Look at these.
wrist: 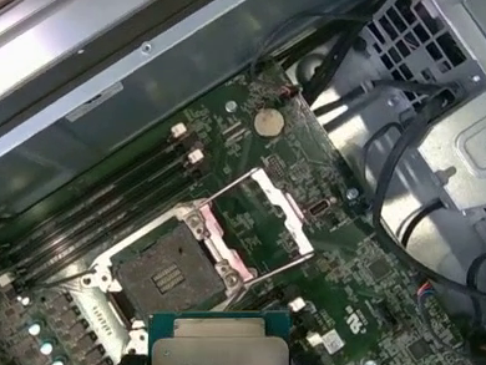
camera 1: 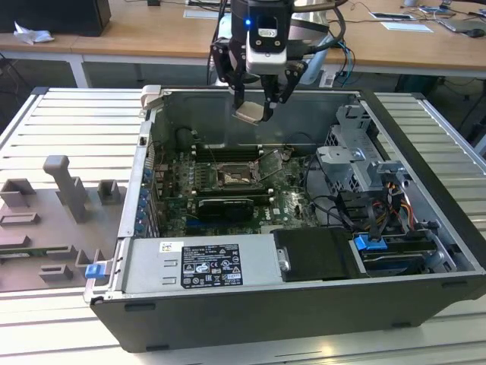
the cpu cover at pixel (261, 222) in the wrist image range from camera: 13.2 in.
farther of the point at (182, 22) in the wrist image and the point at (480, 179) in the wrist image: The point at (480, 179) in the wrist image.
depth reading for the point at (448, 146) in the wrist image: 10.4 in.
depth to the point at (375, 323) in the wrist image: 13.3 in.
